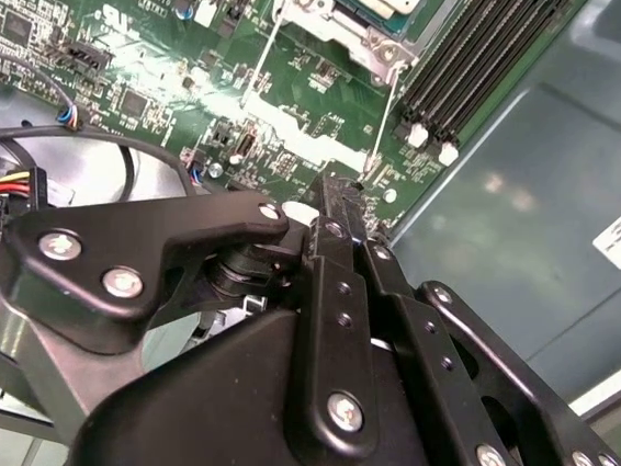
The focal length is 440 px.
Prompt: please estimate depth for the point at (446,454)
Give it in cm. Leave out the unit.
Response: 7.0

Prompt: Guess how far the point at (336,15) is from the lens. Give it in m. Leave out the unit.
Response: 0.192

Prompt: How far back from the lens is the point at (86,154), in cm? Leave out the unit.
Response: 24.2

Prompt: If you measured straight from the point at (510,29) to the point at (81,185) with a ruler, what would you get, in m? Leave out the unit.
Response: 0.246

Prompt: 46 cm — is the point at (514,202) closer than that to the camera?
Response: Yes

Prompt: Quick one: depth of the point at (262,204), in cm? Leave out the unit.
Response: 11.7

